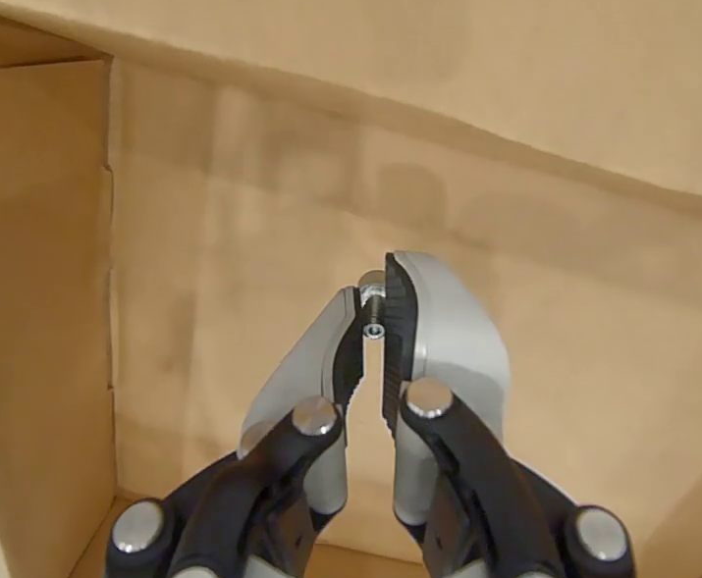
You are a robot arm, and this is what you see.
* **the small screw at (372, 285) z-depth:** 13 cm
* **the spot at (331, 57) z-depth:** 7 cm
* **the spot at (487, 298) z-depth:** 16 cm
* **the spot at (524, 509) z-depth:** 7 cm
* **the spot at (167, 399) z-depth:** 19 cm
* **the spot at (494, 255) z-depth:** 16 cm
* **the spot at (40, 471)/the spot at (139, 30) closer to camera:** The spot at (139, 30)
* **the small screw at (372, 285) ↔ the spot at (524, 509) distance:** 7 cm
